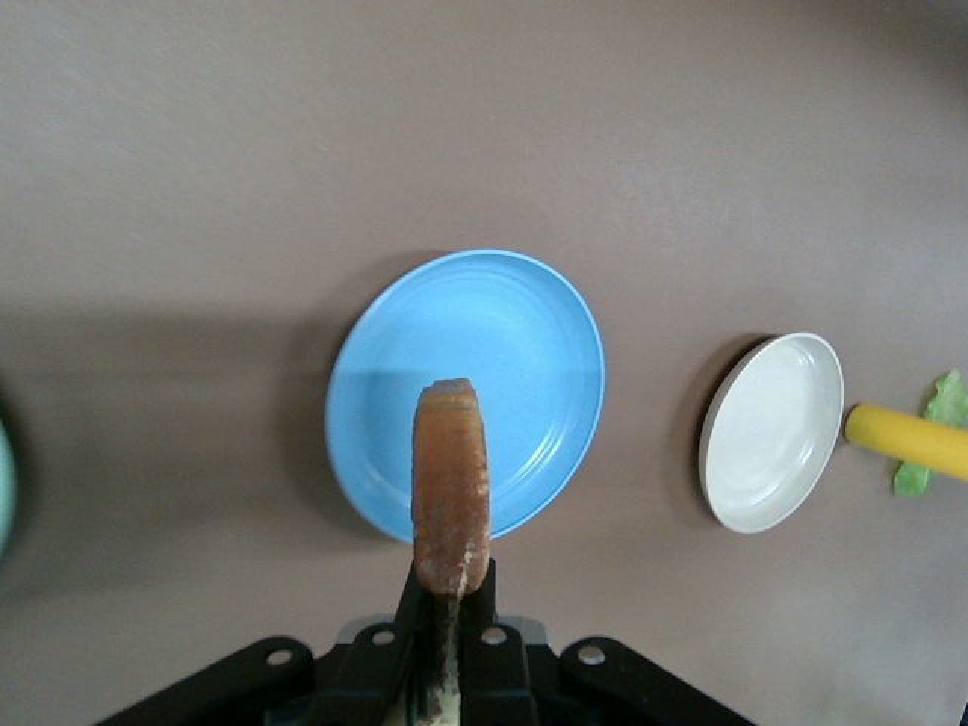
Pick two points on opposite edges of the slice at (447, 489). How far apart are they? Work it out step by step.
Actual size ≈ 1.8 cm
Edges: (414, 491), (488, 488)
Size in pixels = √((488 - 414)² + (491 - 488)²) = 74 px
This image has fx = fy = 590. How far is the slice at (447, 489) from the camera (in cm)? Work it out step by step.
Distance from the camera = focal length × actual size / size in pixels = 590 × 1.8 / 74 = 14.4 cm
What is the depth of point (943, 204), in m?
0.645
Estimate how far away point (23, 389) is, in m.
0.276
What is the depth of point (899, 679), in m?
0.933
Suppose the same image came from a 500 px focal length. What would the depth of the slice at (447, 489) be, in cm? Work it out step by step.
Distance from the camera = focal length × actual size / size in pixels = 500 × 1.8 / 74 = 12.2 cm
